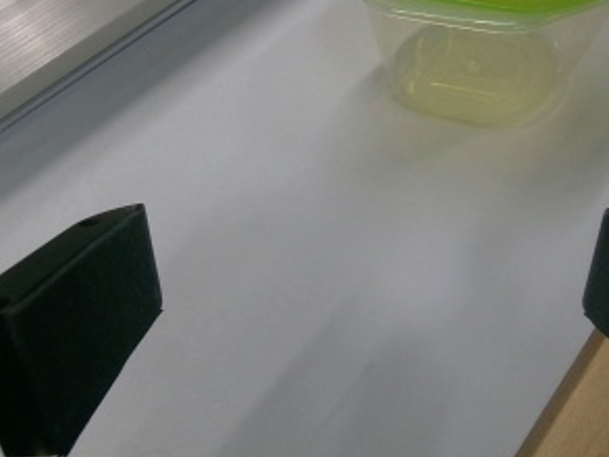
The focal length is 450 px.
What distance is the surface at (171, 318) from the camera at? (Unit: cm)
About 15.7 centimeters.

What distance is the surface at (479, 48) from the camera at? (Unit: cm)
About 20.4 centimeters.

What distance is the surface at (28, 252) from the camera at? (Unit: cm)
About 18.4 centimeters.

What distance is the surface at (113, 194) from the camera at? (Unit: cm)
About 19.3 centimeters.

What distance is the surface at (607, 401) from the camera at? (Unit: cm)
About 12.9 centimeters.

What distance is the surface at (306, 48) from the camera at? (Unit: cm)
About 22.4 centimeters.

